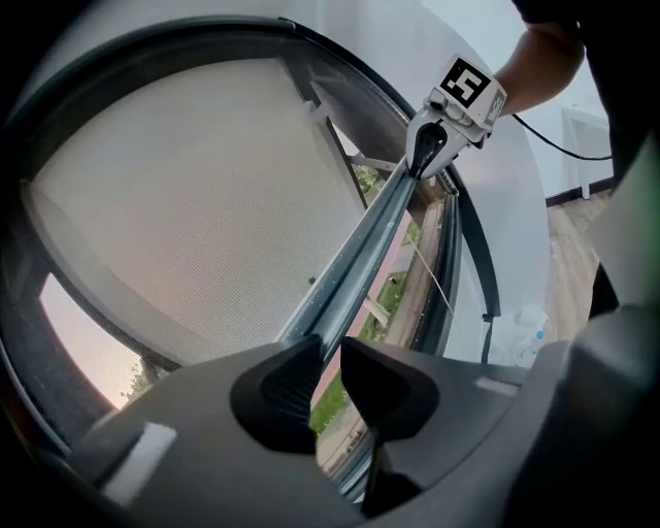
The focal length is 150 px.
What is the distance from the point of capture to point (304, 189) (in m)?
0.451

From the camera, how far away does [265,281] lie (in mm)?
396

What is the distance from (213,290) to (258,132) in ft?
1.366

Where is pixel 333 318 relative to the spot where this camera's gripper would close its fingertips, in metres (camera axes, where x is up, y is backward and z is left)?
(0.008, -0.012, 0.005)

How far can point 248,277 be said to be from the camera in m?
0.362

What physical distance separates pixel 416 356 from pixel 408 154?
29.3cm

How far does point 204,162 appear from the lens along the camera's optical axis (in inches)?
9.87

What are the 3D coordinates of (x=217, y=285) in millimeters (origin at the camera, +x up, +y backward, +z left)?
(-53, -308, 259)

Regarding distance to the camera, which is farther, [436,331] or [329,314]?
[436,331]

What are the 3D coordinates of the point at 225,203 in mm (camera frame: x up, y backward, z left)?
(133, -302, 238)

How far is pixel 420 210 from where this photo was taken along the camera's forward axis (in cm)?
59.2

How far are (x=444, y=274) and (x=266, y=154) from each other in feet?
1.660

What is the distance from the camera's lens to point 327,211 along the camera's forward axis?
1.728 ft

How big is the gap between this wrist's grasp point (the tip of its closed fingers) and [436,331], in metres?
0.188

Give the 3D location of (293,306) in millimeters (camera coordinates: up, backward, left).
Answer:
(-139, -464, 114)

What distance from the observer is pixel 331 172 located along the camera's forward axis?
51.6 centimetres

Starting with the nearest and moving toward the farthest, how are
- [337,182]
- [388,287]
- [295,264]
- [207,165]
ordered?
[207,165] → [295,264] → [337,182] → [388,287]

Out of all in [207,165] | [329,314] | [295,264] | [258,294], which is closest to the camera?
[329,314]

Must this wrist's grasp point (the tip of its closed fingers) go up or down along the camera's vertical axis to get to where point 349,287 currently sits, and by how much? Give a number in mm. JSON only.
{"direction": "up", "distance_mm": 32}

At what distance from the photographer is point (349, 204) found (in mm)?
604

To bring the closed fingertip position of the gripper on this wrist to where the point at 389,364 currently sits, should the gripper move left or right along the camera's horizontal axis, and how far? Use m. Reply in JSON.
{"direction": "right", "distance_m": 0.018}

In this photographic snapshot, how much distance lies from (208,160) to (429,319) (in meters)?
0.534

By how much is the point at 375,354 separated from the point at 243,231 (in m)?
0.377

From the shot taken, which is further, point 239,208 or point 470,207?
point 470,207

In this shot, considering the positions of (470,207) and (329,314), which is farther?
(470,207)

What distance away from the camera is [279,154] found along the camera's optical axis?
14.81 inches
